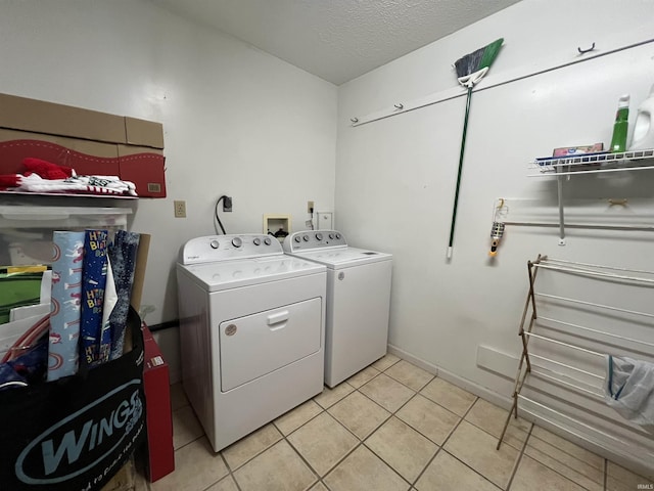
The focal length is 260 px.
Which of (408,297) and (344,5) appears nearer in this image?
(344,5)

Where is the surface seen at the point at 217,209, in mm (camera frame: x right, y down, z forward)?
(-787, -260, 1848)

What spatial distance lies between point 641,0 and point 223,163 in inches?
89.4

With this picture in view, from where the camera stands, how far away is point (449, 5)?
146cm

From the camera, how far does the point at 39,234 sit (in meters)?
1.05

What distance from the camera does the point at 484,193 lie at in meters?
1.63

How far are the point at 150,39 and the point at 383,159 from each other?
1696 millimetres

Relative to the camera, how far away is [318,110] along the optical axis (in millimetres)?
2340

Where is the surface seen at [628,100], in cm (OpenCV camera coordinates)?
(132, -63, 112)

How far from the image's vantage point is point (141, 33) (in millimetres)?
1469

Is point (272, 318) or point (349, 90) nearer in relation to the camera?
point (272, 318)

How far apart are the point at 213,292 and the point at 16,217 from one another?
747mm

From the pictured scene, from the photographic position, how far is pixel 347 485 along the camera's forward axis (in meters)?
1.18

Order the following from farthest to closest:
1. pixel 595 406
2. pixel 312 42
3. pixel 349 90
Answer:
pixel 349 90, pixel 312 42, pixel 595 406

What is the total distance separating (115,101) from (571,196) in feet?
8.20

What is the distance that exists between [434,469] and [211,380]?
1.17m

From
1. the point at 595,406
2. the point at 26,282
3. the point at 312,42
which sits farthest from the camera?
the point at 312,42

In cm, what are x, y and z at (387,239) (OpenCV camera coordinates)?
(51, -5, 217)

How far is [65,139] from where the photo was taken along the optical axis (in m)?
1.17

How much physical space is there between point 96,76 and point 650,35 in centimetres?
262

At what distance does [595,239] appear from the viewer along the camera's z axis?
128 centimetres

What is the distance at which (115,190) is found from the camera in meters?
1.13
